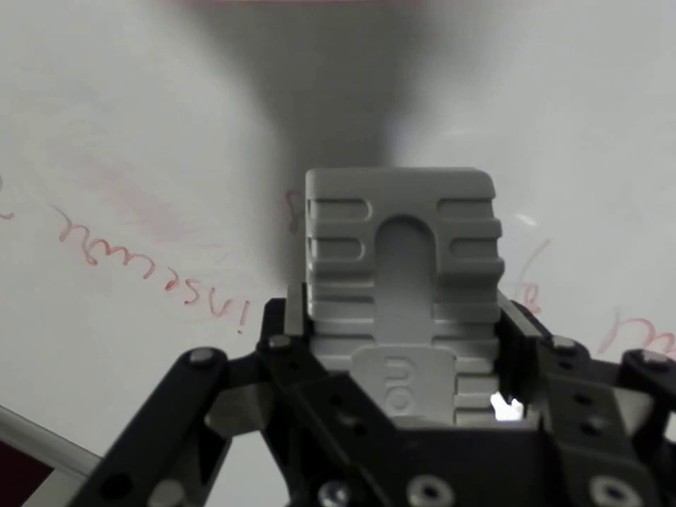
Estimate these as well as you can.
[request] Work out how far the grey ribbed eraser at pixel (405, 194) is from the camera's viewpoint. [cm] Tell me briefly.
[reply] Maybe 14.9cm.
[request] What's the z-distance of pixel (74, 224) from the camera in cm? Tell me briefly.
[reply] 27.3cm, roughly.
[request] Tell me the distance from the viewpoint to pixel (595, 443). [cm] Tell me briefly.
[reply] 8.8cm, roughly.
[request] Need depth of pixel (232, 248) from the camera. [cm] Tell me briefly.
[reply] 27.3cm.
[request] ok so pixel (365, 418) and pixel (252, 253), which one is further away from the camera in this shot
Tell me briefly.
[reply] Pixel (252, 253).
